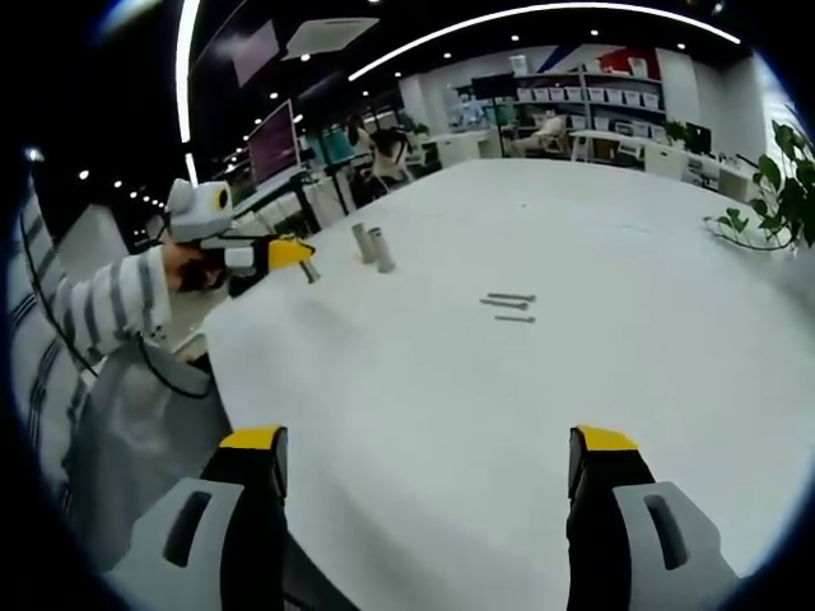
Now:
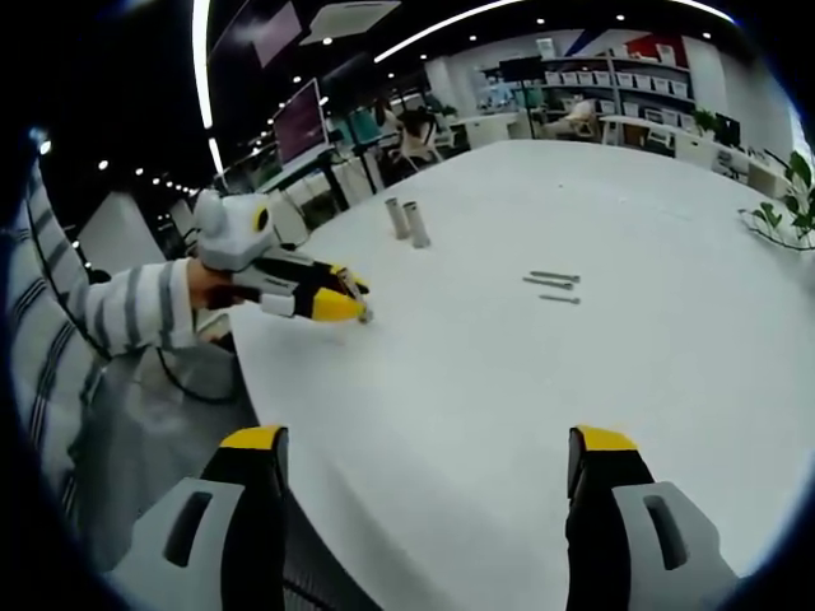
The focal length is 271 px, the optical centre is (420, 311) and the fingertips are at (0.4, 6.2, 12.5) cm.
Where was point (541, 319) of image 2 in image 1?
[501, 337]
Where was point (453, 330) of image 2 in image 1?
[415, 350]
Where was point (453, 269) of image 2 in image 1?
[416, 292]
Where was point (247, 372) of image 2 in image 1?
[223, 393]
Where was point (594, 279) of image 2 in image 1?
[551, 297]
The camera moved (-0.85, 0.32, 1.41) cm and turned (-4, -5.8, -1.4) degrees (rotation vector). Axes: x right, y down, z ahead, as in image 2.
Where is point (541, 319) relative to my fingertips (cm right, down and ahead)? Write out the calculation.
In image 1: (501, 337)
Lens distortion: too large to triangulate
Depth ≈ 21.6 cm
Right of the camera ≈ 10.4 cm
Down from the camera ≈ 0.7 cm
Offset = (right, down, depth) - fingertips = (10.4, 0.7, 21.6) - (0.4, 6.2, 12.5) = (10.0, -5.5, 9.1) cm
Is that point where the fingertips would close? no
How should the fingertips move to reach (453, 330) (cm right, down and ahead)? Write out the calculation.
In image 1: (415, 350)
Lens distortion: too large to triangulate
Depth ≈ 23.8 cm
Right of the camera = (x - centre x) * depth / focal length = (453 - 420) * 23.8 / 271 = 2.9 cm
Down from the camera = (y - centre y) * depth / focal length = (330 - 311) * 23.8 / 271 = 1.7 cm
Offset = (right, down, depth) - fingertips = (2.9, 1.7, 23.8) - (0.4, 6.2, 12.5) = (2.5, -4.5, 11.3) cm
Is that point where the fingertips would close? no
